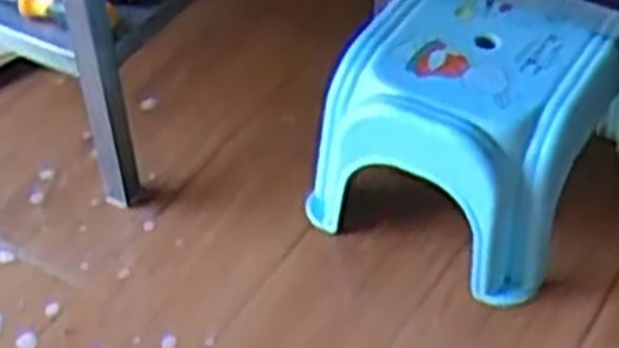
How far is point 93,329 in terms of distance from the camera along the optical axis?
1046mm

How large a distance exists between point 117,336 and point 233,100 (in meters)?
0.428

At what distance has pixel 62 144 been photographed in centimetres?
121.1

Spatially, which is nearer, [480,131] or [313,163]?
[480,131]

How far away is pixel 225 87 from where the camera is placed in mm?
1383

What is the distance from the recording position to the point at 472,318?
1.065 metres

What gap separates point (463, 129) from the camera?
3.254 ft

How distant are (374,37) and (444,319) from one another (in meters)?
0.295

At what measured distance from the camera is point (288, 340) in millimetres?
1048

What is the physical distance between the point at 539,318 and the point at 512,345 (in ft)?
0.135

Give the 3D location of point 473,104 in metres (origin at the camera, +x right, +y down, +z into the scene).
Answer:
(0.155, -0.066, 1.014)

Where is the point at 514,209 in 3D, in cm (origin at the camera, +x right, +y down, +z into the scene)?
(19.5, 3.3, 102.5)

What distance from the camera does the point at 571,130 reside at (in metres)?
1.046

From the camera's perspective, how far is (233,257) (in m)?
1.114

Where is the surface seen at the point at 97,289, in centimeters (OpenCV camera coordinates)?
(-21.6, 11.7, 108.0)

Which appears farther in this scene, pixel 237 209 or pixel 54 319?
pixel 237 209

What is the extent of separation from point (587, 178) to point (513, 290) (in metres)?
0.201

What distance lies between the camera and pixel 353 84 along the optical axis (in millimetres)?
1066

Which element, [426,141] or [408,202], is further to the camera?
[408,202]

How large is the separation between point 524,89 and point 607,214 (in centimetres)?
20.7

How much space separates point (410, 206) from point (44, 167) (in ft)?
1.350
